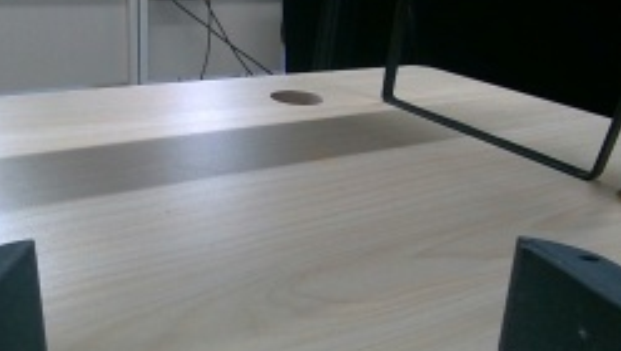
Along the camera's viewing axis, the point at <487, 214> is 13.5 in out.
Along the camera's viewing axis, the point at <18, 16> is 51.0 in out.
Along the camera's viewing axis, the point at <324, 94> is 22.6 in out.
Along the camera's viewing axis, the point at <108, 284> is 8.9 in out.
